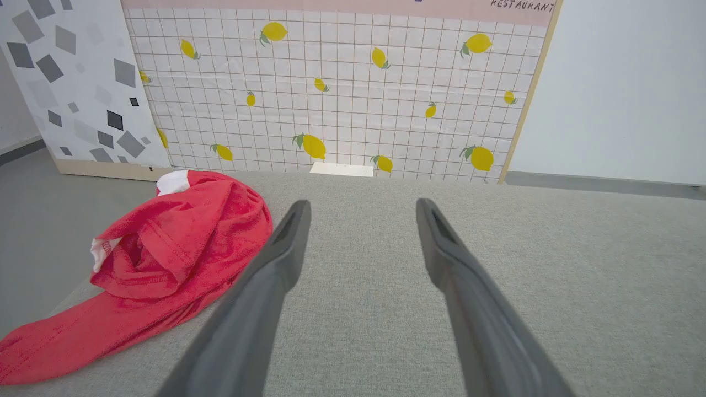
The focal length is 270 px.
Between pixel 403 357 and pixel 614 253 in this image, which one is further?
pixel 614 253

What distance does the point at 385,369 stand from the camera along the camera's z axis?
19.9 cm

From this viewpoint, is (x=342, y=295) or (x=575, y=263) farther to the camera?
(x=575, y=263)

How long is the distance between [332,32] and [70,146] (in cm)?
115.9

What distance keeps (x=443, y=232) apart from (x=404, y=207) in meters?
0.275

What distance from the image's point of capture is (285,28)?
2.567 ft

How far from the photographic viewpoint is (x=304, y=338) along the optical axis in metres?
0.218

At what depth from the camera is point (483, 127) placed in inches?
34.59

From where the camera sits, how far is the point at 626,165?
1.068m

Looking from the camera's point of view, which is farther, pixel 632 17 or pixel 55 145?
pixel 55 145

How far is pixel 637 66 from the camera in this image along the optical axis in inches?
34.72

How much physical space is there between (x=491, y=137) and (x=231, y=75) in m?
0.872

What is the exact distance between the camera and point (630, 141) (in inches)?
40.03

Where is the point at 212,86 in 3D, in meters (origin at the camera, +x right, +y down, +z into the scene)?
(-0.455, -0.335, 0.886)

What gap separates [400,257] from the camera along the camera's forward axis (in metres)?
0.294

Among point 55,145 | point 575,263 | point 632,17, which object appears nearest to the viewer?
point 575,263

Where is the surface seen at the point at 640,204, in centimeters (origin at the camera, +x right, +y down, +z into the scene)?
(46.7, 2.7, 41.2)

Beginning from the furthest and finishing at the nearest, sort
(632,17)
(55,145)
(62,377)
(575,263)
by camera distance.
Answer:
(55,145) → (632,17) → (575,263) → (62,377)

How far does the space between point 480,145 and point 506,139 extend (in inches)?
3.34

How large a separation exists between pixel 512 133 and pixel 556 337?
813mm

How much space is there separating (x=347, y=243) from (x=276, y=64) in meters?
0.726

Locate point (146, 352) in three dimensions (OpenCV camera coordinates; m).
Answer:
(-0.163, 0.132, 0.208)

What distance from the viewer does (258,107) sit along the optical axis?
2.987 feet
